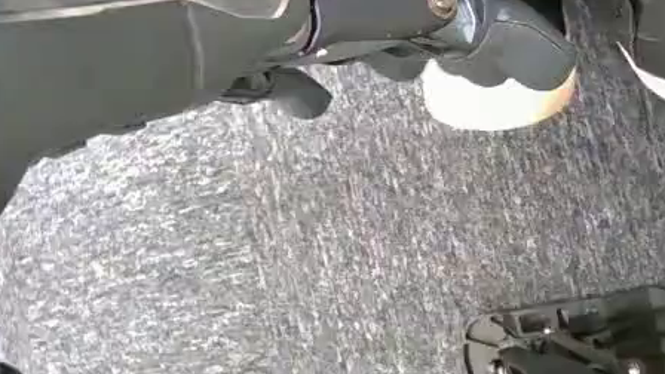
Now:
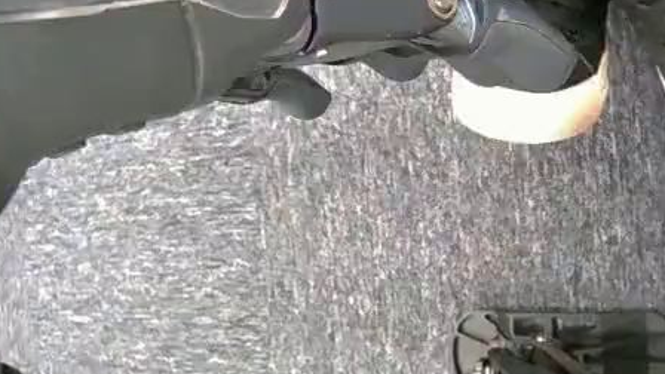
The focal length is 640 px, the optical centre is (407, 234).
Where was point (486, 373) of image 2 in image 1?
[499, 373]
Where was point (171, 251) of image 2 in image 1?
[173, 306]
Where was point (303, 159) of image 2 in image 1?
[290, 194]
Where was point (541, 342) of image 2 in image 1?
[549, 333]
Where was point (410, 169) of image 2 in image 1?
[396, 187]
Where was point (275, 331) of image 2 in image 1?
[286, 369]
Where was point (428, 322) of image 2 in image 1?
[435, 335]
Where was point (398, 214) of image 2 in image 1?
[390, 232]
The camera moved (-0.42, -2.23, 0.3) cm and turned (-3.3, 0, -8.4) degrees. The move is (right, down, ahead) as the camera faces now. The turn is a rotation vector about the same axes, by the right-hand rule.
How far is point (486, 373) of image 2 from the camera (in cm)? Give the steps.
Match in image 1: (499, 373)
Lens distortion: small
With the camera's turn undone = (499, 373) rotated by (3.3, 0, 8.4) degrees = (480, 347)
Parallax in y = 347 - 373 = -26 px
Pixels from centre = 347 - 234 = 113 px
Depth = (focal length · move down - pixels from centre · move ahead) / parallax = (640 · (-2.23) - 113 · 0.3) / (-26) = (-1427.2 - 33.9) / (-26) = -1461.1 / (-26) = 56.2 cm
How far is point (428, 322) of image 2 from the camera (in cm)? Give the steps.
Match in image 1: (435, 335)
Lens distortion: small
With the camera's turn undone = (435, 335) rotated by (3.3, 0, 8.4) degrees = (423, 301)
Parallax in y = 301 - 322 = -21 px
Pixels from centre = 301 - 234 = 67 px
Depth = (focal length · move down - pixels from centre · move ahead) / parallax = (640 · (-2.23) - 67 · 0.3) / (-21) = (-1427.2 - 20.1) / (-21) = -1447.3 / (-21) = 68.9 cm
